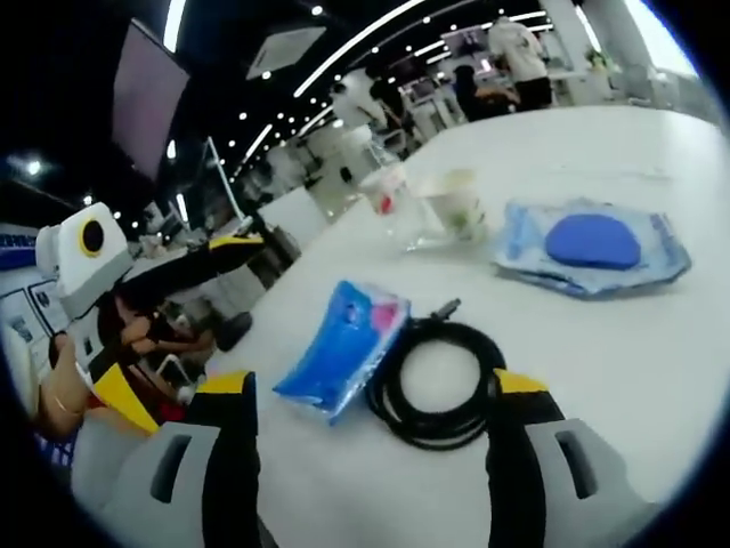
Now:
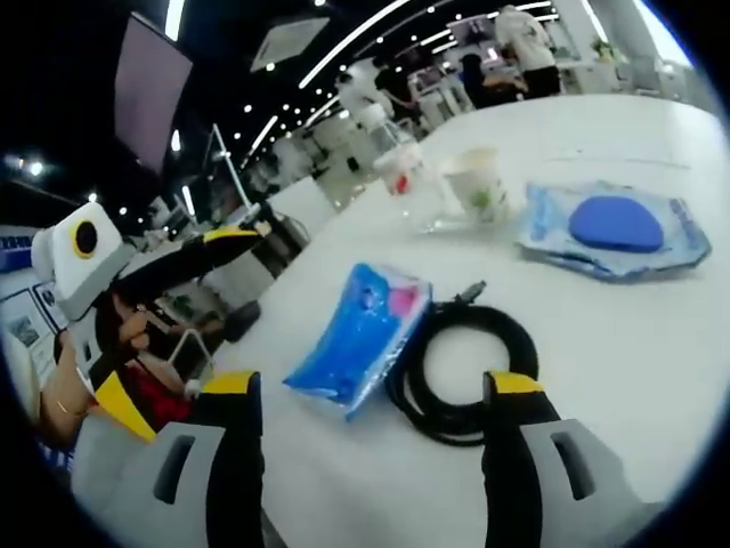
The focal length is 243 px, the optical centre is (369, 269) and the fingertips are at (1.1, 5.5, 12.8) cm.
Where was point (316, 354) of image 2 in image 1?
[303, 363]
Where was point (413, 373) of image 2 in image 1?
[391, 384]
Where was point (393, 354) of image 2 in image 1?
[372, 365]
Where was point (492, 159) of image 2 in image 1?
[470, 181]
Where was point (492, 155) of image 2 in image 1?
[471, 177]
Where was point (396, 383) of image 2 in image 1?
[375, 392]
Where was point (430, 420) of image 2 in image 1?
[406, 426]
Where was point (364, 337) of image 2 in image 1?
[346, 349]
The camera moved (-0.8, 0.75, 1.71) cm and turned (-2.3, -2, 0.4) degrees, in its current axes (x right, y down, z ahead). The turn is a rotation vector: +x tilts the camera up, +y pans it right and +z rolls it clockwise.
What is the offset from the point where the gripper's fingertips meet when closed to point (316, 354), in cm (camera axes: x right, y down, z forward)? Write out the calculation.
Match in image 1: (303, 363)
Lens distortion: small
Without the rotation = (303, 363) rotated by (2.3, 2, -0.4) degrees = (314, 352)
Disparity in x = 314 - 316 = -2 px, too small to triangulate
Depth ≈ 17.8 cm
Right of the camera ≈ -4.2 cm
Down from the camera ≈ 6.6 cm
Offset = (right, down, depth) - fingertips = (-4.2, 6.6, 17.8) - (1.1, 5.5, 12.8) = (-5.3, 1.1, 5.0) cm
Between the fingers? no
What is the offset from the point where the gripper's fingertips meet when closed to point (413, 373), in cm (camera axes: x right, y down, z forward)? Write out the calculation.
Match in image 1: (391, 384)
Lens distortion: too large to triangulate
Depth ≈ 16.5 cm
Right of the camera ≈ 3.2 cm
Down from the camera ≈ 7.7 cm
Offset = (right, down, depth) - fingertips = (3.2, 7.7, 16.5) - (1.1, 5.5, 12.8) = (2.1, 2.2, 3.7) cm
Between the fingers? no
